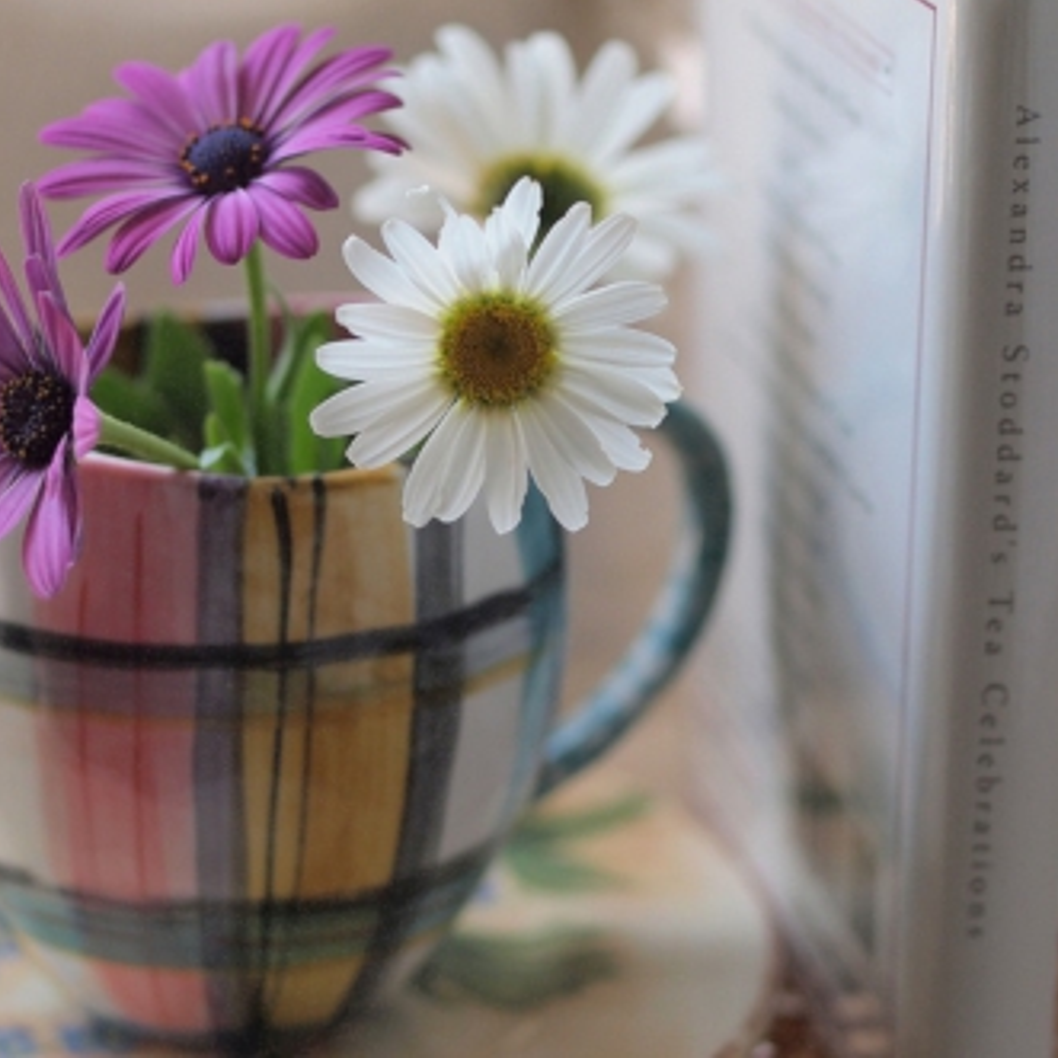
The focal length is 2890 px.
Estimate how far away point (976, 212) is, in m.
0.416
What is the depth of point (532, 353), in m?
0.403
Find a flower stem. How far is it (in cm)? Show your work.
Location: (257, 350)
Edge pixels: (257, 241), (260, 471)
Size in the image = sqrt((260 - 257)**2 + (471 - 241)**2) = 230 px
Physical size ~ 3.5 cm
Distance = focal length * physical size / size in the image = 2890 * 3.5 / 230 = 44.0 cm
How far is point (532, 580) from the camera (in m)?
0.460
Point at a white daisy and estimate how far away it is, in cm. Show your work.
Location: (500, 362)
Edge pixels: (314, 410), (669, 343)
Size in the image = sqrt((669 - 314)**2 + (410 - 343)**2) = 361 px
Physical size ~ 5.0 cm
Distance = focal length * physical size / size in the image = 2890 * 5.0 / 361 = 40.0 cm
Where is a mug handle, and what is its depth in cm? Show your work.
Location: (666, 612)
Edge pixels: (538, 797), (720, 445)
Size in the image = sqrt((720 - 538)**2 + (797 - 445)**2) = 396 px
Physical size ~ 7.1 cm
Distance = focal length * physical size / size in the image = 2890 * 7.1 / 396 = 51.8 cm
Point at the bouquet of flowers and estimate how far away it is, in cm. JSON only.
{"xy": [234, 180], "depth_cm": 42.1}
